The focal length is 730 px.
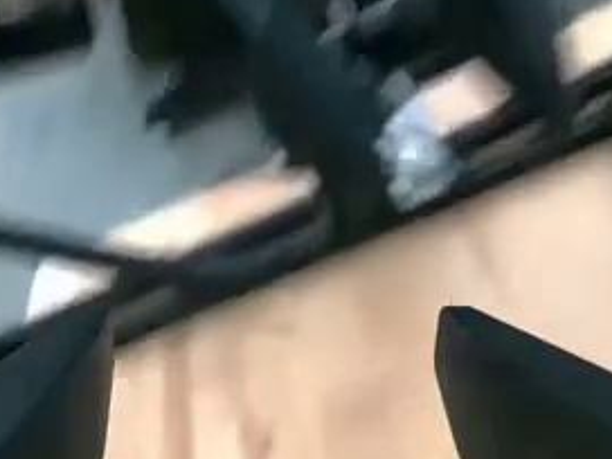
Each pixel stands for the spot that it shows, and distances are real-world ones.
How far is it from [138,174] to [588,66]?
7.152 feet

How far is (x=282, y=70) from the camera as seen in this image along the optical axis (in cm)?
13.9

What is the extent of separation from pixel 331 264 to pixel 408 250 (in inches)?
2.49

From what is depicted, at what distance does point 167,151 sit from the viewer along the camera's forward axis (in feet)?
8.752

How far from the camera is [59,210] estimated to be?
105.35 inches

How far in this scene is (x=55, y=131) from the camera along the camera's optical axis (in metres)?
3.246

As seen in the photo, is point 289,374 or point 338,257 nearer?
point 289,374

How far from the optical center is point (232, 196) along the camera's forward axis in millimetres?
714

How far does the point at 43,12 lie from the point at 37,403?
0.129 metres

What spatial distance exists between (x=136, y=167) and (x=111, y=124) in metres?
0.478

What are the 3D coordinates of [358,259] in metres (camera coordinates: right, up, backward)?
(0.040, -0.024, -0.593)

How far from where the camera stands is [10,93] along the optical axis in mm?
3951

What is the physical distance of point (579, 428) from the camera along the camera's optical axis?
0.251 feet

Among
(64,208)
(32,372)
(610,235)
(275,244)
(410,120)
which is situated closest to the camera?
(32,372)

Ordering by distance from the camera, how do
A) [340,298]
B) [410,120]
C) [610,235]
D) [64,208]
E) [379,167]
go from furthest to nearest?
[64,208] → [410,120] → [340,298] → [610,235] → [379,167]

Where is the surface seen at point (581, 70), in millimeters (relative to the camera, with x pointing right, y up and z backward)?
(223, 131, -627)

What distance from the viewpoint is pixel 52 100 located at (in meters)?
3.571

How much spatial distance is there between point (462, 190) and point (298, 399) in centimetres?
21.0

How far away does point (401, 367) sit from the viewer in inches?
19.65

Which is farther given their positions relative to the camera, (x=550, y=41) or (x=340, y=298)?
(x=340, y=298)

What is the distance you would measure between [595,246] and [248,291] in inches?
10.34

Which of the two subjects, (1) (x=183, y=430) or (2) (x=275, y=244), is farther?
(2) (x=275, y=244)

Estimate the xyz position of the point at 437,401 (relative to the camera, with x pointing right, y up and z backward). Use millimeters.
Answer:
(79, -107, -469)
